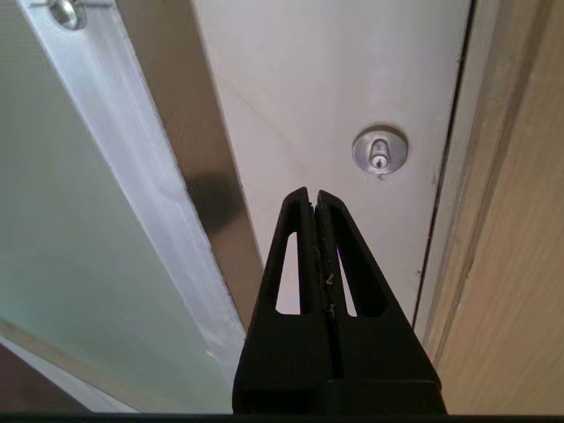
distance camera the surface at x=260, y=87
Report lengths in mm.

Around 310 millimetres

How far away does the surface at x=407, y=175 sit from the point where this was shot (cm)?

Around 32.7 centimetres

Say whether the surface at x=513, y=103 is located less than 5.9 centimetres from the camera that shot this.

No

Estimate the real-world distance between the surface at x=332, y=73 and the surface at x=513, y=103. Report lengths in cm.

Around 16.9 centimetres

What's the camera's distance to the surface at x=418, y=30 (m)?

Around 0.250 metres

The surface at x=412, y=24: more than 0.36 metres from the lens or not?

No

